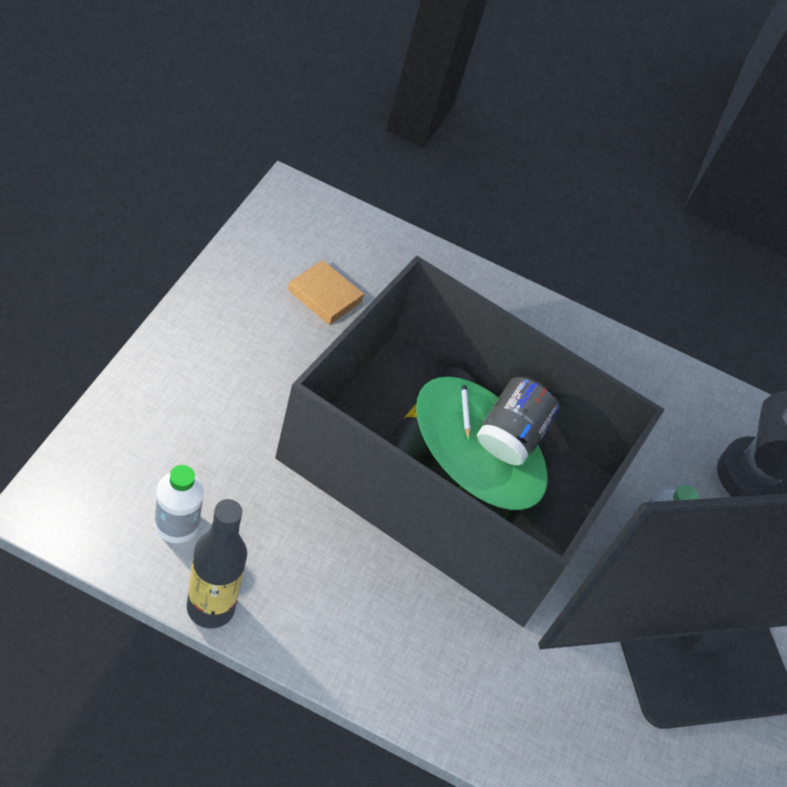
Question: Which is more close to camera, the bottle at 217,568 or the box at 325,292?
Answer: the bottle

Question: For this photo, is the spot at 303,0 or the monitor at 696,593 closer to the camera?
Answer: the monitor at 696,593

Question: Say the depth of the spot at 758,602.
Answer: roughly 1.34 meters

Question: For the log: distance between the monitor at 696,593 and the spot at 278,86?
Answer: roughly 2.26 meters

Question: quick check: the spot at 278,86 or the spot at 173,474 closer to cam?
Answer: the spot at 173,474

